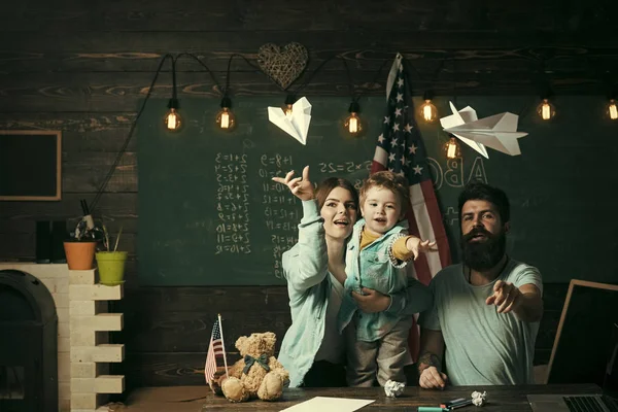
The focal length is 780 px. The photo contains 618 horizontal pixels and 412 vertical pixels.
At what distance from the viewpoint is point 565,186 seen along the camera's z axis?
4.69m

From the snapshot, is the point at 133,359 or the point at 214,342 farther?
the point at 133,359

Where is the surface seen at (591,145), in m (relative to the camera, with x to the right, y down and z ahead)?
(1.69, -0.36, 4.69)

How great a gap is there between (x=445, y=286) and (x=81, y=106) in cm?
270

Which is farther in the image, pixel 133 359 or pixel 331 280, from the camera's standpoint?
pixel 133 359

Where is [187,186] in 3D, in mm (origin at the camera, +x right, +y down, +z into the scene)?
(-725, -114, 4695)

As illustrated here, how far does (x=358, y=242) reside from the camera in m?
2.94

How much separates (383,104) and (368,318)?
79.8 inches

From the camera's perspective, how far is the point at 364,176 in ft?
15.3

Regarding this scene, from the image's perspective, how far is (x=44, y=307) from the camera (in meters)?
4.28

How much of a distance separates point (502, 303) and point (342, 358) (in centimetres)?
78

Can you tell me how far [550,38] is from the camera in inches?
184

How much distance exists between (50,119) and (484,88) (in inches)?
103

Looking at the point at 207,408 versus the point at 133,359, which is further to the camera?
the point at 133,359

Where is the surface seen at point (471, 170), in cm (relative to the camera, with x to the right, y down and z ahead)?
(96, -21, 466)

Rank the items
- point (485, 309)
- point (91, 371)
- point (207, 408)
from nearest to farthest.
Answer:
point (207, 408)
point (485, 309)
point (91, 371)

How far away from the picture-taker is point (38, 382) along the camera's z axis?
4223 millimetres

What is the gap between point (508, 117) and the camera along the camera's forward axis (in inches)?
103

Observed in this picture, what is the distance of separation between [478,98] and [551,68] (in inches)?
18.6

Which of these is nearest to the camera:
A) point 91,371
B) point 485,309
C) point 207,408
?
point 207,408

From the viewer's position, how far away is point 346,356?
3084 millimetres

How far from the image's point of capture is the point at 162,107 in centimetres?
470

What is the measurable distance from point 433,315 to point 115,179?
244 cm
